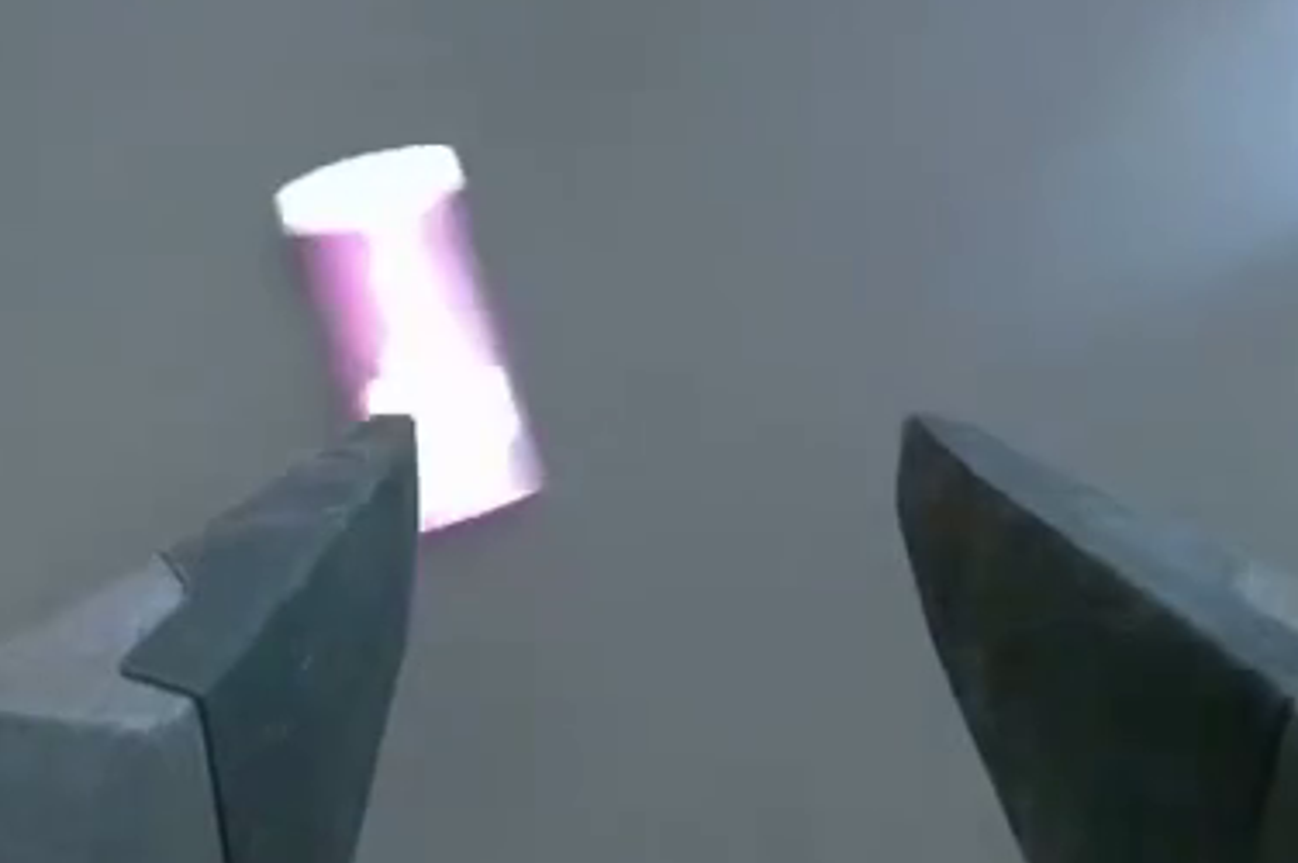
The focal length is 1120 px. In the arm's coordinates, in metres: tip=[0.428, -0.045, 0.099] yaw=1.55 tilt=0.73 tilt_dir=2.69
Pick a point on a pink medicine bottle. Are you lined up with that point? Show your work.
Pink medicine bottle: at (409, 333)
Spot straight below the gripper: (401, 546)
Error right in the picture ≈ -0.002 m
Error up in the picture ≈ 0.038 m
Picture right, in the arm's axes = (cos(yaw), sin(yaw)) = (cos(1.55), sin(1.55)) = (0.021, 1.000)
Picture up, in the arm's axes = (-sin(yaw), cos(yaw)) = (-1.000, 0.021)
Move = error right · picture right + error up · picture up = -0.002 · (0.021, 1.000) + 0.038 · (-1.000, 0.021) = (-0.038, -0.001) m
New position = tip + move = (0.428, -0.045) + (-0.038, -0.001) = (0.390, -0.046) m
Distance to move = √((-0.038)² + (-0.001)²) = 0.038 m
Lined up (within 0.02 m)? 0.038 ≥ 0.02, so no
